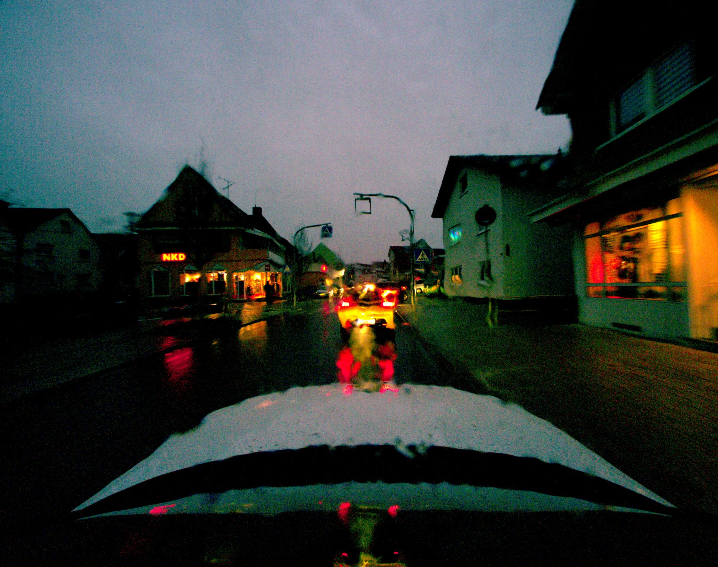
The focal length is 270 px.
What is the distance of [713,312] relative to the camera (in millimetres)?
4850

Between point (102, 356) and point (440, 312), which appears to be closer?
point (102, 356)

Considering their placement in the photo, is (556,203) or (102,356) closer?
(102,356)

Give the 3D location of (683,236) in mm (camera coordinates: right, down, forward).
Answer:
(5897, -829, 4963)

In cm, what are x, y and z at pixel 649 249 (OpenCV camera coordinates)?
(638, -71, 599)

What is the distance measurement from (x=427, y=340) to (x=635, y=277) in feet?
16.5

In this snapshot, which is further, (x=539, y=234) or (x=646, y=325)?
(x=539, y=234)

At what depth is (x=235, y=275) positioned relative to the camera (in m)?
26.0

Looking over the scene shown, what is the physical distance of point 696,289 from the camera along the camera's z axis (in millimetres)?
4925

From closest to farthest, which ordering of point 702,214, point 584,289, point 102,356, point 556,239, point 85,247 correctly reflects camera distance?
point 702,214, point 102,356, point 584,289, point 556,239, point 85,247

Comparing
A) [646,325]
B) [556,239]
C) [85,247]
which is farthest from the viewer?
[85,247]

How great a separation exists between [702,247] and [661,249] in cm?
65

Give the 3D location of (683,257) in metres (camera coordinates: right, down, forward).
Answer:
(5.90, -0.46, 4.96)

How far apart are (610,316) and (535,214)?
3356 millimetres

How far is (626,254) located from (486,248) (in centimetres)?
755

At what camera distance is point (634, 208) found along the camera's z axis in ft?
20.2

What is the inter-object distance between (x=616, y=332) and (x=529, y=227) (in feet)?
23.1

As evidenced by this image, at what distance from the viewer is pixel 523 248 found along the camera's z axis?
12296 millimetres

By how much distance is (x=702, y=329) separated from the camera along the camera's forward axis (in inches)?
191

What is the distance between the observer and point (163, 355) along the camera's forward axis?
22.3 feet

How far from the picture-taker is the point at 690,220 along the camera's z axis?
4.97 metres

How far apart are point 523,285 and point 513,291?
59 centimetres

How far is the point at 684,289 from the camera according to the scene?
4951 mm
